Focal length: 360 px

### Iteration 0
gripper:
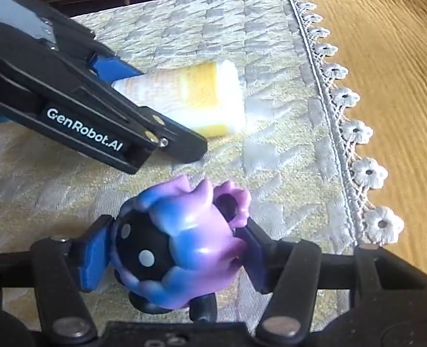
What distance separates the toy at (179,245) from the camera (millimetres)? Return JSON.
{"value_mm": 110}
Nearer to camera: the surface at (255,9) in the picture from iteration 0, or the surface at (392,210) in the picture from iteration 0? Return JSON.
{"value": "surface at (392,210) in the picture from iteration 0"}

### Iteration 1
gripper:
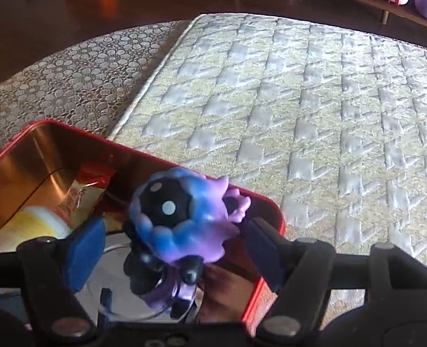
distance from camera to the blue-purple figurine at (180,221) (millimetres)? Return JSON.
{"value_mm": 156}
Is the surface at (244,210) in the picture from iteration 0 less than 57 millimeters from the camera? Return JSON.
{"value": false}
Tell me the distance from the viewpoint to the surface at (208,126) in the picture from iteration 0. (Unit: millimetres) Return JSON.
{"value_mm": 199}
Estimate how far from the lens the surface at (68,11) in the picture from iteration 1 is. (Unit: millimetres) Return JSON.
{"value_mm": 1599}
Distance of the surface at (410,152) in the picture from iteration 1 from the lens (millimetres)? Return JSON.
{"value_mm": 296}
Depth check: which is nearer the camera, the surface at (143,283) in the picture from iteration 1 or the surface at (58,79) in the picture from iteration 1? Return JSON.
{"value": "surface at (143,283) in the picture from iteration 1"}
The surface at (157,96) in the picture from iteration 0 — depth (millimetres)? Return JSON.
{"value_mm": 193}
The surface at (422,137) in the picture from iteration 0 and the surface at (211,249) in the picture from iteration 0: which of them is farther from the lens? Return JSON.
{"value": "surface at (422,137) in the picture from iteration 0"}
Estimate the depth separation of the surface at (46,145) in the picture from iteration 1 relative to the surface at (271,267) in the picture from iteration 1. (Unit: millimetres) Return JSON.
{"value_mm": 137}
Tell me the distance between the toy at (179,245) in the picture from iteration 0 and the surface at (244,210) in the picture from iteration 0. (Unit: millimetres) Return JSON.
{"value_mm": 28}
